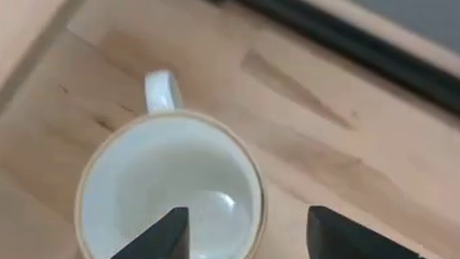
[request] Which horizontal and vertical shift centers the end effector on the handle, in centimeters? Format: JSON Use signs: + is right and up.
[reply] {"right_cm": -3.6, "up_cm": 0.1}
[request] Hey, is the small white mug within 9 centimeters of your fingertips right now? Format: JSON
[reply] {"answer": false}
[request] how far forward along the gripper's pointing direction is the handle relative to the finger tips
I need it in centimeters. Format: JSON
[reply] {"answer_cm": 13.2}
